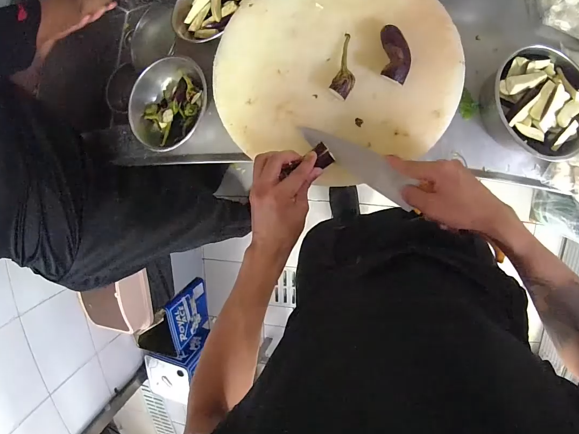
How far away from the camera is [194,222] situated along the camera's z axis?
3.006 ft

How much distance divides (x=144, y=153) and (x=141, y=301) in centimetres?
60.0

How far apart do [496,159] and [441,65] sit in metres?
0.204

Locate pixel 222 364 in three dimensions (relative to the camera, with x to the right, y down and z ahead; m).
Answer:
(-0.085, 0.171, 0.363)

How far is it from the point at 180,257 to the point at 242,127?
97.3 cm

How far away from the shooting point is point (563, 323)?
25.0 cm

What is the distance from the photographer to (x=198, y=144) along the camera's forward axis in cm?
66.2

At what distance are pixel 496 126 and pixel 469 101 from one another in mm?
63

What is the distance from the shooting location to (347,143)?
44.3 cm

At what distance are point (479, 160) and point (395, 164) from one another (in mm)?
220

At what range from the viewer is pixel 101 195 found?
613 millimetres

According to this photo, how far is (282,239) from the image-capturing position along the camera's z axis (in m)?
0.388

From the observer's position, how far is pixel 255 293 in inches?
15.31

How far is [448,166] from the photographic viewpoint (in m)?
0.340

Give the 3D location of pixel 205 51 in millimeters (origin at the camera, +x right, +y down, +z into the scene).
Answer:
(-172, -317, 572)

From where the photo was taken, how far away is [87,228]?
1.909 feet

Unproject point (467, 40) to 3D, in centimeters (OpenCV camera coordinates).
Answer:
(28.6, -32.0, 45.8)
